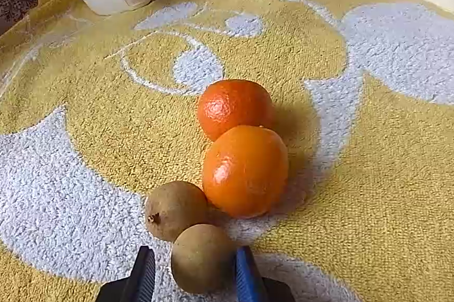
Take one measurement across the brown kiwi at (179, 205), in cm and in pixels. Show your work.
True span ≈ 2.9 cm
Edge pixels: (146, 225), (203, 192)
Span in the image = √((203 - 146)² + (225 - 192)²) = 66 px
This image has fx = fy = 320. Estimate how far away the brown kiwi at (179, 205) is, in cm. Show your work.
Distance = focal length × true span / span in the image = 320 × 2.9 / 66 = 14.1 cm
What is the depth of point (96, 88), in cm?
24.8
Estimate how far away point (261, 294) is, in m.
0.09
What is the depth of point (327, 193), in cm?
14.2
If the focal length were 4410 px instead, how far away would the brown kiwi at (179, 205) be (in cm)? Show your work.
Distance = focal length × true span / span in the image = 4410 × 2.9 / 66 = 193.8 cm
